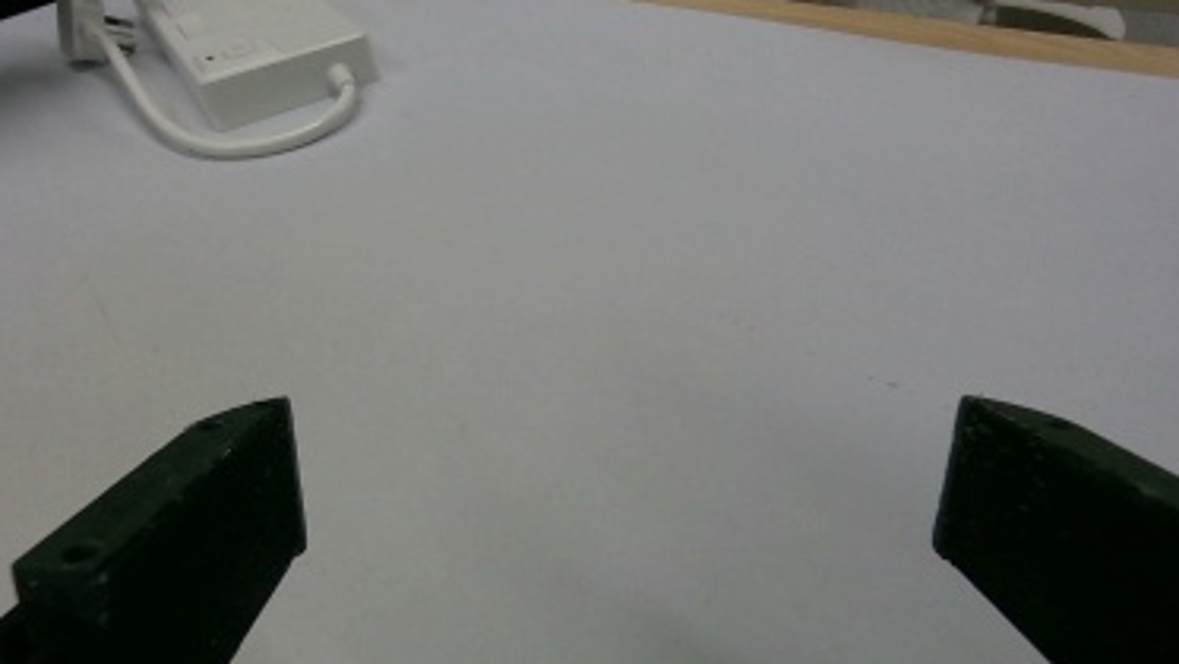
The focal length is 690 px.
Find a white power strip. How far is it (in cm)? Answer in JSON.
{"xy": [257, 49], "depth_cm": 33.4}
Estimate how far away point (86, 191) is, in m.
0.301
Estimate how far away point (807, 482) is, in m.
0.168
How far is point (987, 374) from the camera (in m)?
0.188
